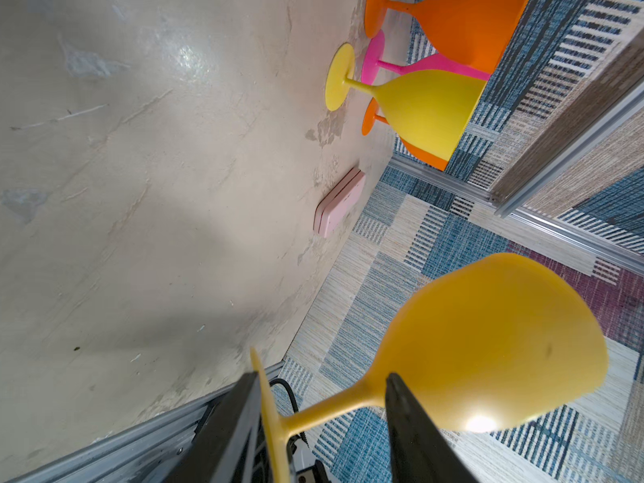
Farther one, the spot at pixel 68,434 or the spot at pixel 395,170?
The spot at pixel 395,170
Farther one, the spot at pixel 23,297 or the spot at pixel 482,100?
The spot at pixel 482,100
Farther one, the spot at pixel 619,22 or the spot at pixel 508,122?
The spot at pixel 508,122
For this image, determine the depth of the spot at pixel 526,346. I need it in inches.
5.1 inches
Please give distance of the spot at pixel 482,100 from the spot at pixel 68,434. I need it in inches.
32.1 inches
